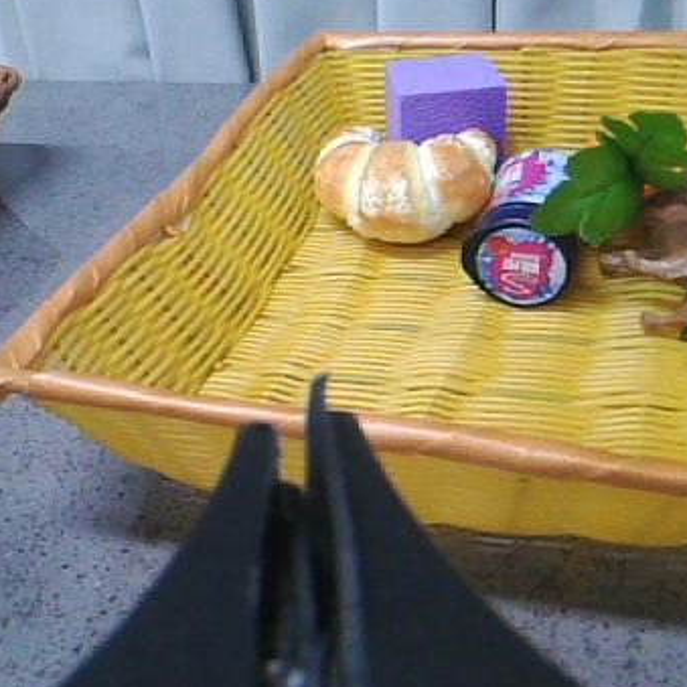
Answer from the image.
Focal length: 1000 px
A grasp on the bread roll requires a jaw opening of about 5.2 cm.
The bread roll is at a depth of 49.6 cm.
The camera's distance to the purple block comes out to 52.8 cm.
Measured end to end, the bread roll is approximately 9.3 cm.
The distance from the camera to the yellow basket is 39.1 cm.
